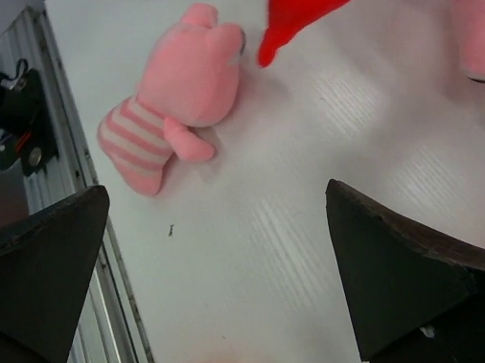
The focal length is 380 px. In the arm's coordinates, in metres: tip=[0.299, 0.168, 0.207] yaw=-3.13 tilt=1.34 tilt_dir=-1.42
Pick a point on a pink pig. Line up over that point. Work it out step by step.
Pink pig: pixel (187, 89)
Where the gripper would land: (343, 252)
Error right in the image: about -0.101 m
Error up in the image: about 0.141 m
Image right, in the arm's axes = (cos(yaw), sin(yaw)) = (cos(-3.13), sin(-3.13)) = (-1.000, -0.012)
Image up, in the arm's axes = (-sin(yaw), cos(yaw)) = (0.012, -1.000)
Move = error right * image right + error up * image up = -0.101 * (-1.000, -0.012) + 0.141 * (0.012, -1.000) = (0.103, -0.140) m
Target = tip + move = (0.299, 0.168) + (0.103, -0.140) = (0.402, 0.028) m
Distance to move = sqrt(0.103^2 + (-0.140)^2) = 0.174 m
Lined up before the move (within 0.02 m)? 0.174 >= 0.02, so no
